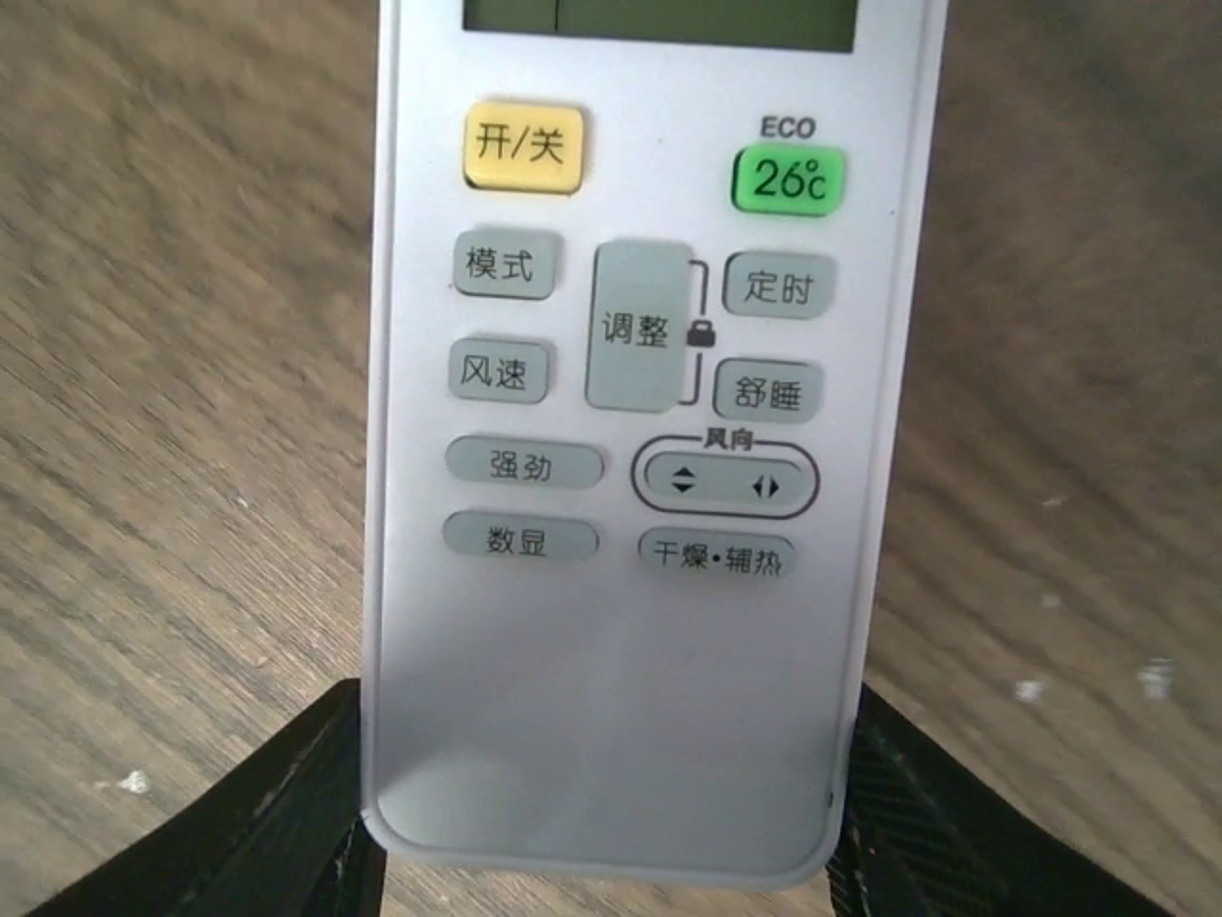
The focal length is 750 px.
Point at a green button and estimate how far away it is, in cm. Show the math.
Location: (791, 180)
Edge pixels: (736, 176), (842, 183)
Size in pixels = sqrt((842 - 736)**2 + (183 - 176)**2) = 106 px
Actual size ~ 1.1 cm
Distance = focal length * actual size / size in pixels = 750 * 1.1 / 106 = 7.8 cm
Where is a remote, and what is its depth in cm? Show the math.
Location: (646, 205)
Edge pixels: (369, 428), (891, 446)
Size in pixels = sqrt((891 - 369)**2 + (446 - 428)**2) = 522 px
Actual size ~ 5.5 cm
Distance = focal length * actual size / size in pixels = 750 * 5.5 / 522 = 7.9 cm
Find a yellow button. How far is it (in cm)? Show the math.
Location: (524, 148)
Edge pixels: (464, 144), (581, 151)
Size in pixels = sqrt((581 - 464)**2 + (151 - 144)**2) = 117 px
Actual size ~ 1.1 cm
Distance = focal length * actual size / size in pixels = 750 * 1.1 / 117 = 7.1 cm
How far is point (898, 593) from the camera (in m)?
0.134
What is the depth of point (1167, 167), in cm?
12.6
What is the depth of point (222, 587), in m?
0.132
